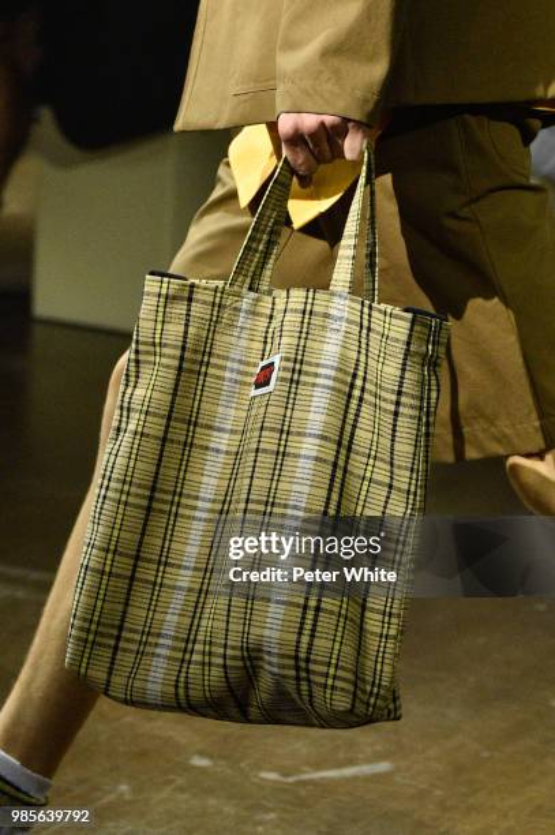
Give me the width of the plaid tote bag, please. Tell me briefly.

The real-world width of the plaid tote bag is close to 0.33 m.

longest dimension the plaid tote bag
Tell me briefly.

The longest measurement of the plaid tote bag is around 0.62 m.

